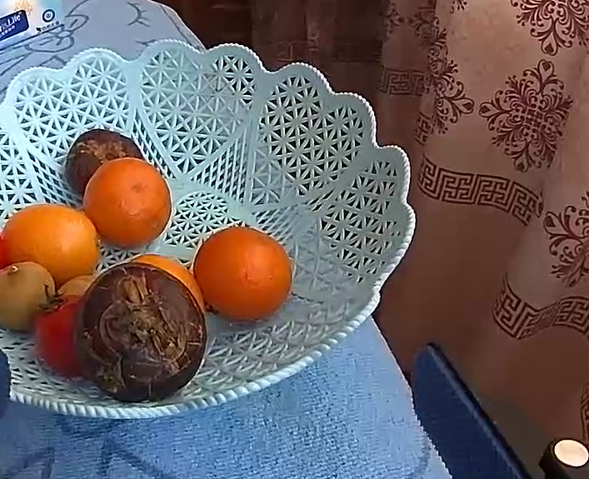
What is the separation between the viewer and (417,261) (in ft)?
2.438

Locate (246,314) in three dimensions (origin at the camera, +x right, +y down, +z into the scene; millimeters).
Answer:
(-18, 28, 191)

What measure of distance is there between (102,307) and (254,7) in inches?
40.41

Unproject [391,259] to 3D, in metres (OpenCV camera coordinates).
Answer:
(0.033, 0.007, 0.172)

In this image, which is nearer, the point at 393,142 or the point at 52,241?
the point at 52,241

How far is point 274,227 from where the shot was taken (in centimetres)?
24.5

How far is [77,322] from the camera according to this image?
0.469 ft

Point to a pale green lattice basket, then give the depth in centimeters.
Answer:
[212,102], 27.2 centimeters

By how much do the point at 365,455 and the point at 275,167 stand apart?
0.150 m

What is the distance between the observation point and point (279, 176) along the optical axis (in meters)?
0.257

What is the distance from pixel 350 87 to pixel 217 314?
0.808 metres

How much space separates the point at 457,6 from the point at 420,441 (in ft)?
1.622

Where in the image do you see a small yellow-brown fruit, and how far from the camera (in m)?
[17, 295], 0.164 m

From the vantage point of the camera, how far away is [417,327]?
83.3cm

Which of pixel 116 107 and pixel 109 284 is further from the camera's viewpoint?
pixel 116 107

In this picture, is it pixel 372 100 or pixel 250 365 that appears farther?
pixel 372 100

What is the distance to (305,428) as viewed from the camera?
17.4 cm

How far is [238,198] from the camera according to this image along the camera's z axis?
0.260m

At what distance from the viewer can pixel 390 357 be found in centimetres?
21.0
